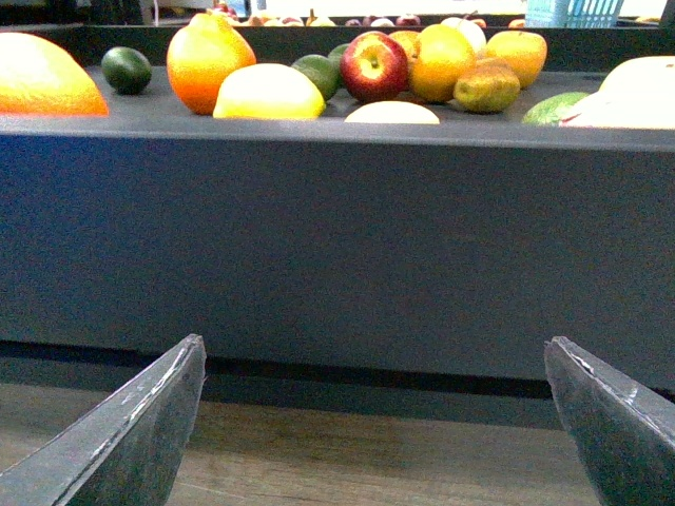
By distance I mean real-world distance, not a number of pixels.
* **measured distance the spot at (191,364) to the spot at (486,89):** 46 cm
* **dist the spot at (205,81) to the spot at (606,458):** 45 cm
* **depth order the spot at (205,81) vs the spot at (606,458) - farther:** The spot at (205,81)
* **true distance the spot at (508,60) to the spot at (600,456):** 57 cm
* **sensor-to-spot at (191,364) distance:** 9 cm
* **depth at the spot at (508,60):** 54 cm
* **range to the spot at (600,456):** 8 cm
